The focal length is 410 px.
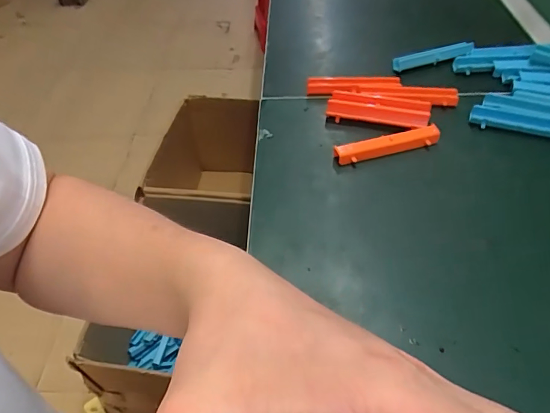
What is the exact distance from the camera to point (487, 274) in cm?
36.0

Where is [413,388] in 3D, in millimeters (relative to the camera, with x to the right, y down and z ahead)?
(43, 56, 128)

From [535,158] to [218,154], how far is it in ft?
2.879

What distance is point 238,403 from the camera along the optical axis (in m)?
0.132

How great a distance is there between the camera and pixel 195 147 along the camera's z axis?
4.053 feet

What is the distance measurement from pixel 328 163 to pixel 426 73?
0.230 m

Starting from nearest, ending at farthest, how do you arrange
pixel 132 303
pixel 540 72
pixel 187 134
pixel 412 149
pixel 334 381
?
pixel 334 381
pixel 132 303
pixel 412 149
pixel 540 72
pixel 187 134

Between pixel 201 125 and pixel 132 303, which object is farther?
pixel 201 125

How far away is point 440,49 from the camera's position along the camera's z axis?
0.566 metres

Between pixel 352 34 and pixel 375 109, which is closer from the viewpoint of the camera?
pixel 375 109

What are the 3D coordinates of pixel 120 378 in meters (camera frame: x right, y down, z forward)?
(-0.289, 0.322, 0.778)

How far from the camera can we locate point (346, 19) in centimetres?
69.1

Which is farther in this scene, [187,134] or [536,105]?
[187,134]

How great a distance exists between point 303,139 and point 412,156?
12.3 centimetres

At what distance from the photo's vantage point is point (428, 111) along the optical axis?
48.7 cm

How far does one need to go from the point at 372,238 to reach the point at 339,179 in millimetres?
79

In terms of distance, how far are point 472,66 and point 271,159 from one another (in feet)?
1.022

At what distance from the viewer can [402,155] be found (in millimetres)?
460

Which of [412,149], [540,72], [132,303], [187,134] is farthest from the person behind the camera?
[187,134]

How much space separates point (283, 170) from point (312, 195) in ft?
0.156

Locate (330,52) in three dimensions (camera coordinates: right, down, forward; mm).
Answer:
(80, -222, 599)

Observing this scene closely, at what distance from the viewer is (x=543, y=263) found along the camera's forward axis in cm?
36.2

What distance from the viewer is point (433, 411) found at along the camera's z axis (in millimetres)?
121
